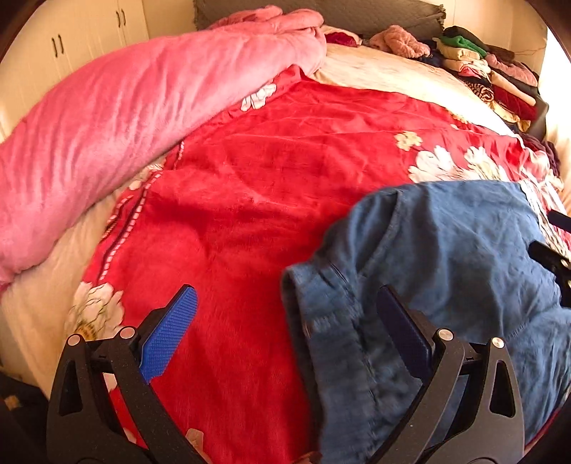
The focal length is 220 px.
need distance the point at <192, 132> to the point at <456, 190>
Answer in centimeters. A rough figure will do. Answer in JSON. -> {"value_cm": 37}
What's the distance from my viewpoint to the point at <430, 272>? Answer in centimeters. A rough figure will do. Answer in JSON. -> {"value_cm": 14}
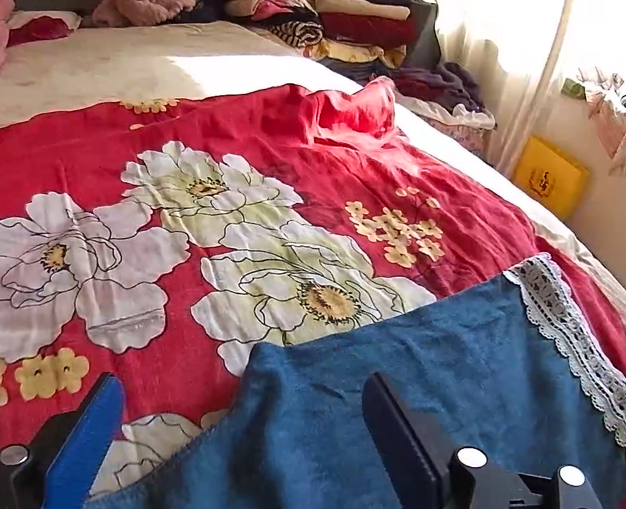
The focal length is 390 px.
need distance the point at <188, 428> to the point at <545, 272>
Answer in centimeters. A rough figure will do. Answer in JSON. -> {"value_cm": 31}
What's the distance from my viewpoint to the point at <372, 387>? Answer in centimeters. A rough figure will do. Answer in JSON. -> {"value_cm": 10}
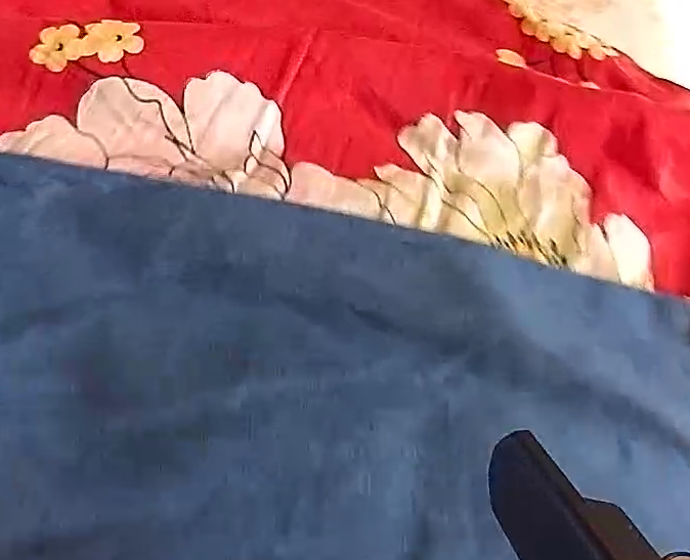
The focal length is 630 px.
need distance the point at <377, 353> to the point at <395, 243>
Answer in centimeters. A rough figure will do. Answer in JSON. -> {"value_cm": 4}
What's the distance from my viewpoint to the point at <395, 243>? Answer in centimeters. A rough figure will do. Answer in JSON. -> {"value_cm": 21}
